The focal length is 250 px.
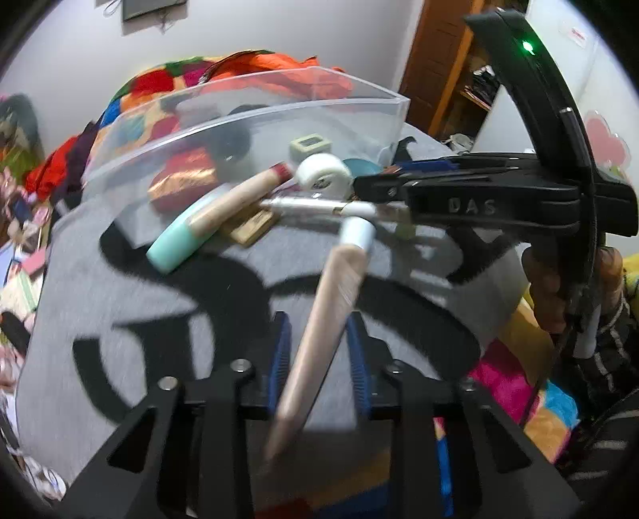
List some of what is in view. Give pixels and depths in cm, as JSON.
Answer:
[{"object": "white cap", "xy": [357, 233], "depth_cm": 13.7}]

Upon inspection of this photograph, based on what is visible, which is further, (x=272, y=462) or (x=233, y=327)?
(x=233, y=327)

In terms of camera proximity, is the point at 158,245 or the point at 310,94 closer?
the point at 158,245

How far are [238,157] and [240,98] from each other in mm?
157

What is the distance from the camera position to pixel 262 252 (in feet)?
0.504

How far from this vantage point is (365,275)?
14.8 centimetres

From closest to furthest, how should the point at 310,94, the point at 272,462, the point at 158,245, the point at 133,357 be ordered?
the point at 272,462 → the point at 133,357 → the point at 158,245 → the point at 310,94

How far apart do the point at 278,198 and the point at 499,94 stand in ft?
4.498

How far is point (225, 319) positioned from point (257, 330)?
19mm

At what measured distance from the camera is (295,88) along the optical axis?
263mm

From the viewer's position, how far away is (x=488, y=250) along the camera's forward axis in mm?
170

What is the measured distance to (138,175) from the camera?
11.4 cm

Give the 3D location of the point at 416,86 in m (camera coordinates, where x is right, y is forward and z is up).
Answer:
(0.889, 1.716, 1.571)

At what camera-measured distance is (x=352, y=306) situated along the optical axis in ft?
0.407

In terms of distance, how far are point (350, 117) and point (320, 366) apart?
6.80 inches

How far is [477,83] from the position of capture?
0.937 meters

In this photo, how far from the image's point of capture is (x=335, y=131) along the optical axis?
0.569 ft

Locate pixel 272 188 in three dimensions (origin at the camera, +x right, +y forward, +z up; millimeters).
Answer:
(-32, 160, 47)
